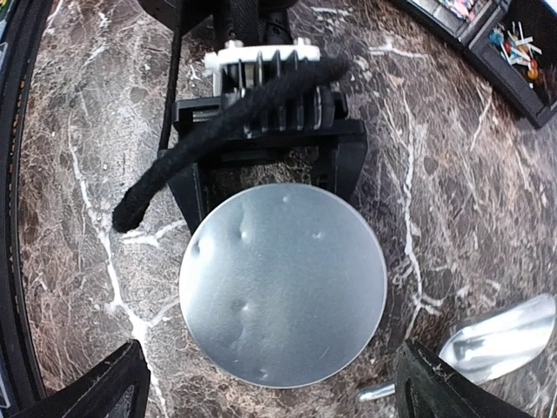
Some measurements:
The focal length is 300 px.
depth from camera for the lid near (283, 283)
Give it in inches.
about 4.5 in
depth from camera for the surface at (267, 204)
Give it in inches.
about 4.7 in
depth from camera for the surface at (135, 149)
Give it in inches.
about 8.6 in
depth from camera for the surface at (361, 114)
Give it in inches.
about 9.2 in
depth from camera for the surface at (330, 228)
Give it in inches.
about 4.7 in
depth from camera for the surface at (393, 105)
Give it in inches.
about 9.4 in
